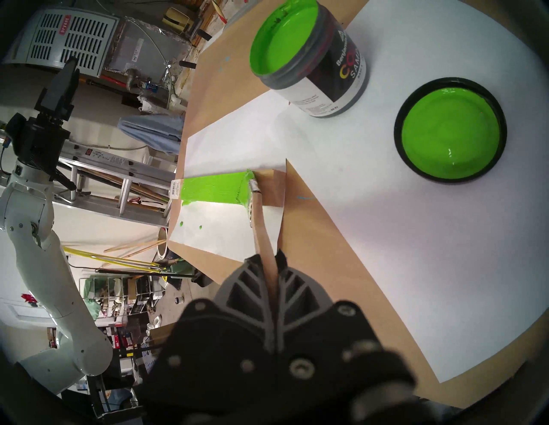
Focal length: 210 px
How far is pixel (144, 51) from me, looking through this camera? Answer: 1.101 m.
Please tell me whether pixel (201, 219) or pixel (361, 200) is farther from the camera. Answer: Pixel (201, 219).
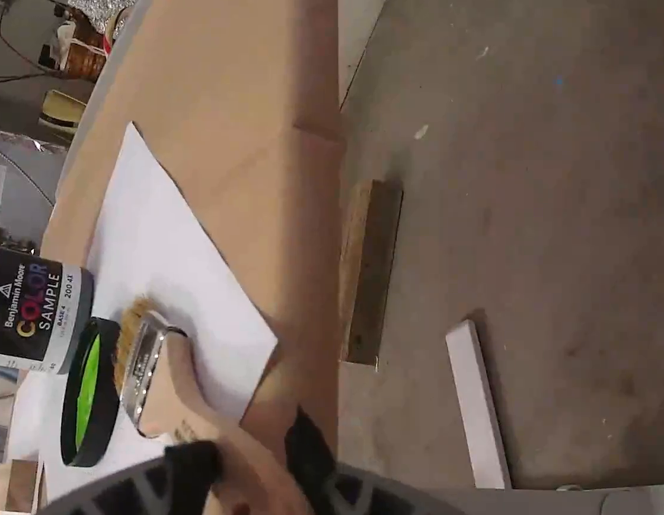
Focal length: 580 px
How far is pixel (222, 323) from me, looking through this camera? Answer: 0.162 m.
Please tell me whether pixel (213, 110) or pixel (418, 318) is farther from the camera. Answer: Pixel (418, 318).
